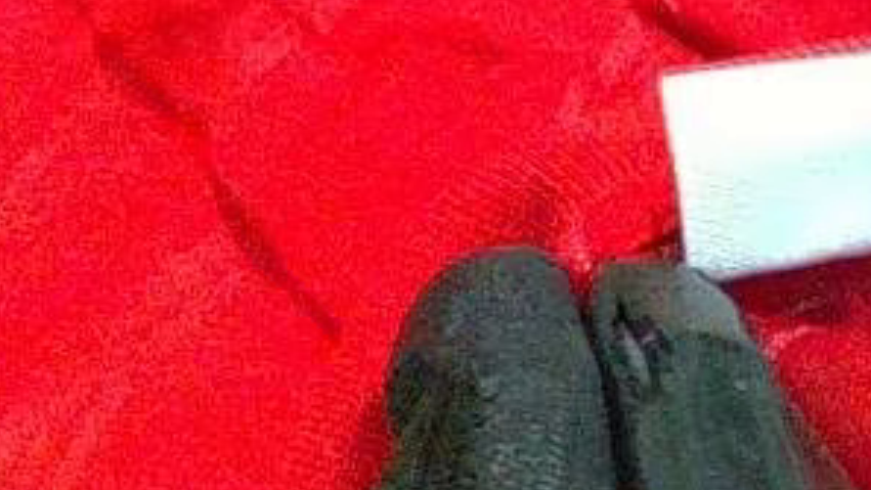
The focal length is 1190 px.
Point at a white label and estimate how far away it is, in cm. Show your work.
Position in the image: (834, 151)
Opposite edges: (829, 53), (855, 257)
Size in pixels = √((855 − 829)² + (257 − 53)²) = 206 px
Actual size ≈ 1.7 cm
Distance from the camera = focal length × actual size ÷ size in pixels = 1190 × 1.7 ÷ 206 = 9.8 cm
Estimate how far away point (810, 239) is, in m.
0.099
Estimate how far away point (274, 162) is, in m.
0.221
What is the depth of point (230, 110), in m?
0.230
